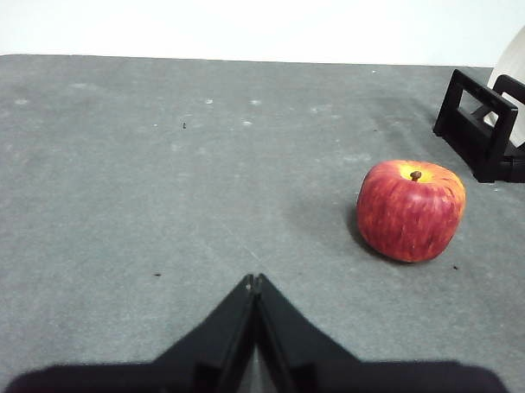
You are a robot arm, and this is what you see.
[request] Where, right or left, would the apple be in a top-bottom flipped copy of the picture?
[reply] right
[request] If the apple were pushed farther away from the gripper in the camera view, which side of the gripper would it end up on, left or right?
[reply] right
